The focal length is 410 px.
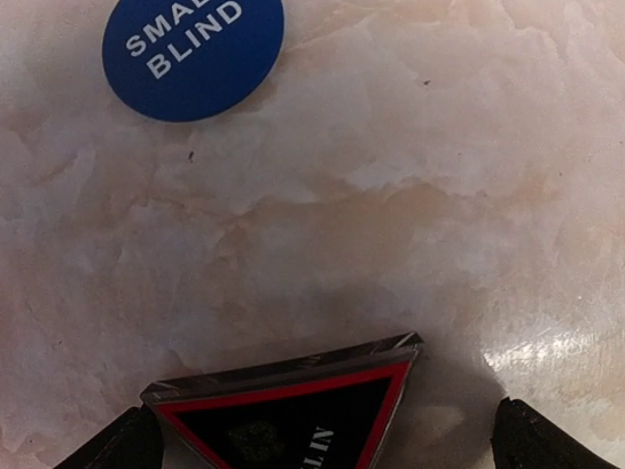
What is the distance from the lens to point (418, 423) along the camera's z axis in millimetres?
96

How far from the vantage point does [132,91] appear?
91mm

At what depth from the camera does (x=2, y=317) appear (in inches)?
3.85

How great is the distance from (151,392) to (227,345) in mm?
23

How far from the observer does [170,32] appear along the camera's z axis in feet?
0.29

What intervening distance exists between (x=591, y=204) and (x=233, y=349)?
102 mm

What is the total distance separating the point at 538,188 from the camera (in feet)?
0.30

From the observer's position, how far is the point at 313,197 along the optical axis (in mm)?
94

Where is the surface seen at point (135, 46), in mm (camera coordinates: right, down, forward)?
(-46, -48, 90)

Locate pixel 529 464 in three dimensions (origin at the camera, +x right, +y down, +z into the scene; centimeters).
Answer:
(4.9, 5.3, 7.3)

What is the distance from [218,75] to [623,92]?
11.4 cm

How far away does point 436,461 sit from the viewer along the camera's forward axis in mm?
96

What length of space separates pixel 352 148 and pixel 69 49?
8.6 cm

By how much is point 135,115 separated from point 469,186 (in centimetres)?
8.5

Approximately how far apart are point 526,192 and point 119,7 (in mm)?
118

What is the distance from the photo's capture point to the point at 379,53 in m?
0.09

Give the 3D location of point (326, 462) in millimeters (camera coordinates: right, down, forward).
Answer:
(3, 55, 87)

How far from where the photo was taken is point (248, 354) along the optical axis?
0.315 ft
